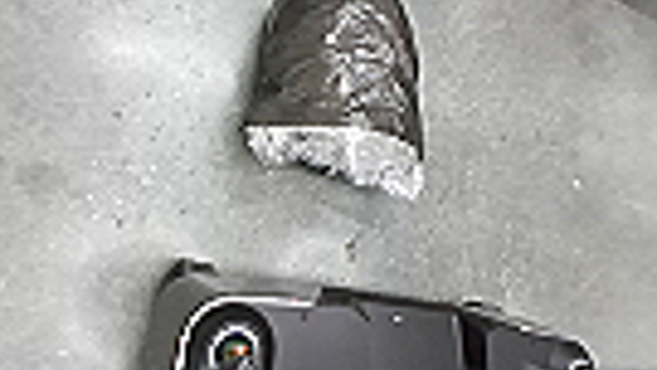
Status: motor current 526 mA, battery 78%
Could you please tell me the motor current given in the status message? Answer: 526 mA
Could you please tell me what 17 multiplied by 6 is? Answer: It is 102.
I want to know how far the dark crinkled bag at pixel (347, 55) is from the camera. Answer: It's roughly 26.6 inches from the lens.
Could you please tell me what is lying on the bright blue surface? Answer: The surface is actually grey rather than blue, and a dark, crinkled, shiny object is lying on it.
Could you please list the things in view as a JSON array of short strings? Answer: ["dark crinkled object with a pale, ragged end", "dark grey device with a round lens-like part", "grey speckled surface"]
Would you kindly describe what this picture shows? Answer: The picture shows a dark, shiny, crinkled object with a pale ragged end resting on a grey speckled surface, with part of a dark grey device at the bottom edge.
